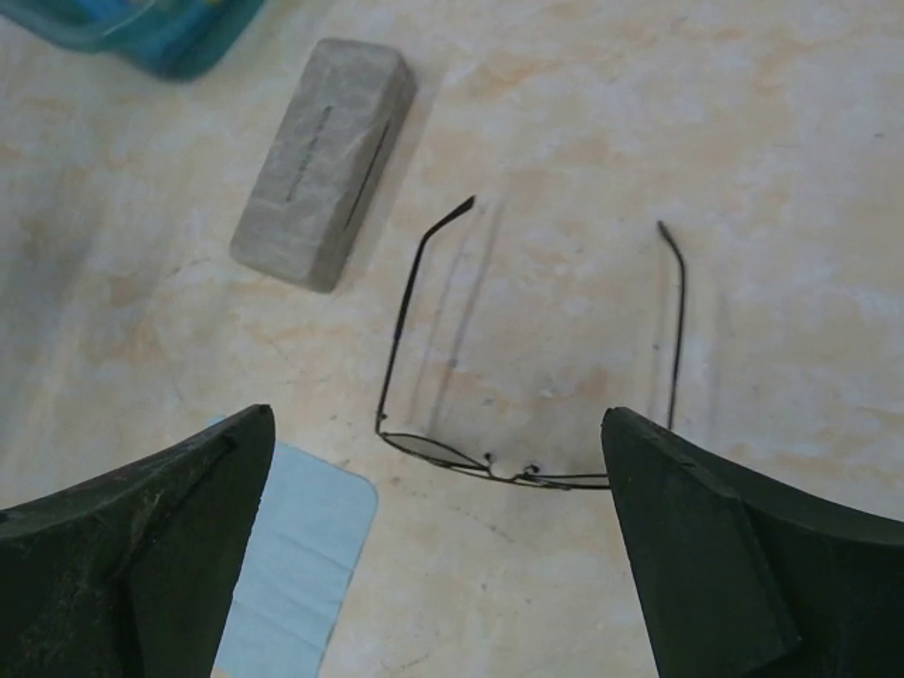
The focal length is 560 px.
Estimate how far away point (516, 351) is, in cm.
31.6
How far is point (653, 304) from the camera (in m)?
0.300
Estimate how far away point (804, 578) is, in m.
0.067
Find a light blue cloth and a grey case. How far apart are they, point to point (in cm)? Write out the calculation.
Light blue cloth: pixel (318, 507), depth ≈ 33.2 cm
Grey case: pixel (336, 134), depth ≈ 34.0 cm
Gap across the image ≈ 22.8 cm
Depth gap = 34.0 − 33.2 = 0.8 cm
Straight-line distance = √(gap across the image² + depth gap²) = √(22.8² + 0.8²) = 22.8 cm
